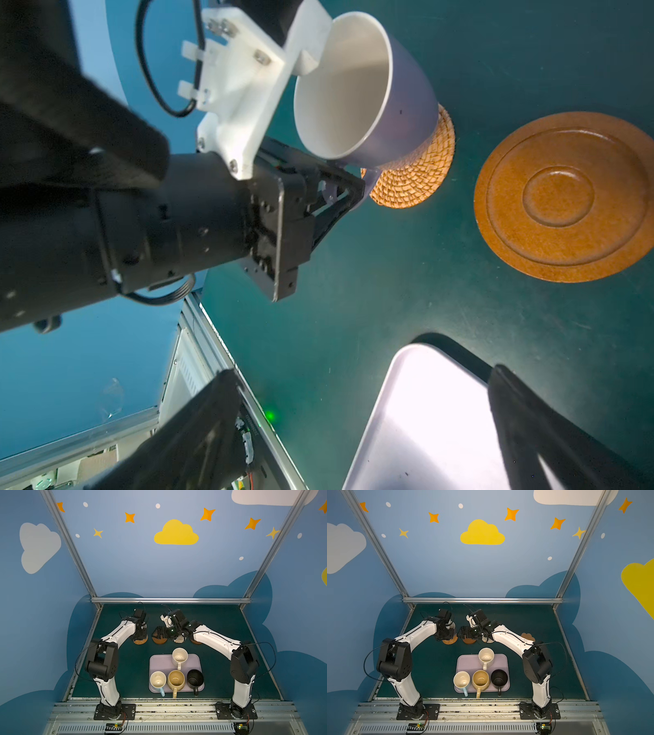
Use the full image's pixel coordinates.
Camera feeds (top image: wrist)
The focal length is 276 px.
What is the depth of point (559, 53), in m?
0.205
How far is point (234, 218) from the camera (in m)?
0.126
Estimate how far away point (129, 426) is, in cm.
58.9
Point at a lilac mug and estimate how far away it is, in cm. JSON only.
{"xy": [404, 105], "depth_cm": 17.1}
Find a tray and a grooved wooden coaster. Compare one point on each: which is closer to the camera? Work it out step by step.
Tray: pixel (421, 403), depth ≈ 24.6 cm
Grooved wooden coaster: pixel (574, 195), depth ≈ 18.8 cm
Compare the depths: 18.8 < 24.6
Closer: grooved wooden coaster
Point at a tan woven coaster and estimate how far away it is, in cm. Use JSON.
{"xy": [421, 182], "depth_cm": 26.1}
